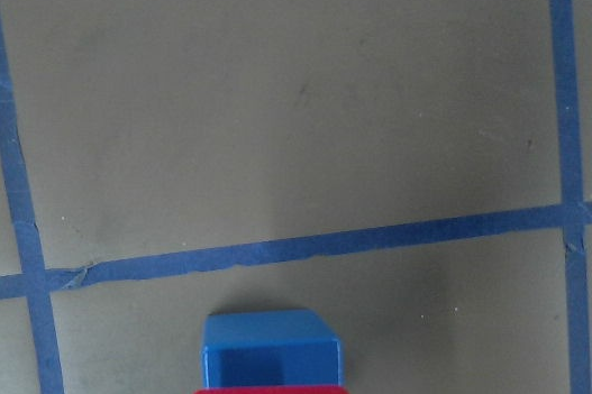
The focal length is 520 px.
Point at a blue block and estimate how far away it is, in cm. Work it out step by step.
Pixel: (281, 346)
Opposite edges: (202, 350), (340, 346)
Size in pixels = sqrt((340 - 202)**2 + (350 - 346)**2) = 138 px
Actual size ~ 4.9 cm
Distance = focal length * actual size / size in pixels = 520 * 4.9 / 138 = 18.5 cm
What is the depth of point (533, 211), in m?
0.23
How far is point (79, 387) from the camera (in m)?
0.23
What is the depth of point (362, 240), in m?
0.23
